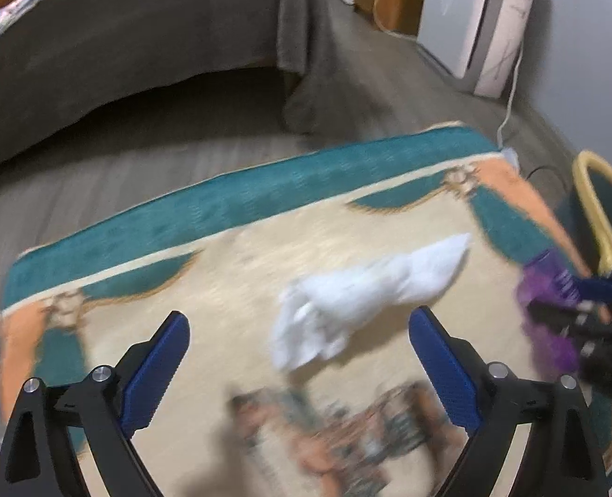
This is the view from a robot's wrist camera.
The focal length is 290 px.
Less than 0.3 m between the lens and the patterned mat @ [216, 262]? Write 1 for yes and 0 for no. 1
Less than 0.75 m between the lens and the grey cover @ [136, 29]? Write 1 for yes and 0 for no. 1
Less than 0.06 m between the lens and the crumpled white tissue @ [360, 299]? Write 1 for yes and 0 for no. 0
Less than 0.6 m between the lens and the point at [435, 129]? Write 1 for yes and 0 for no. 1
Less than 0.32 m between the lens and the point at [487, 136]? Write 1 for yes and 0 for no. 0
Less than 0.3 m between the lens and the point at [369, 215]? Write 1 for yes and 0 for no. 1
